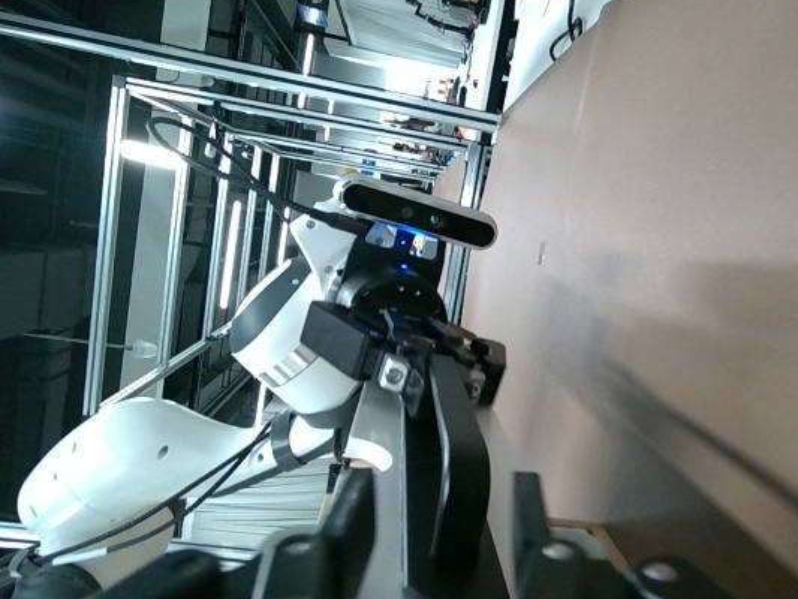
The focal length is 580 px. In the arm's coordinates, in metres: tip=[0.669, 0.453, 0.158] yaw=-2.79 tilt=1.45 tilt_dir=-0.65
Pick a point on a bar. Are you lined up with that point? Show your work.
Bar: at (449, 454)
Spot straight below the gripper: (453, 504)
Offset right in the picture ≈ 0.007 m
Offset up in the picture ≈ 0.012 m
Picture right, in the arm's axes = (cos(yaw), sin(yaw)) = (cos(-2.79), sin(-2.79)) = (-0.939, -0.344)
Picture up, in the arm's axes = (-sin(yaw), cos(yaw)) = (0.344, -0.939)
Move = offset right × picture right + offset up × picture up = 0.007 × (-0.939, -0.344) + 0.012 × (0.344, -0.939) = (-0.002, -0.014) m
Target = tip + move = (0.669, 0.453) + (-0.002, -0.014) = (0.667, 0.439) m
Length of the move = √((-0.002)² + (-0.014)²) = 0.014 m
Lined up (within 0.02 m)? 0.014 < 0.02, so yes
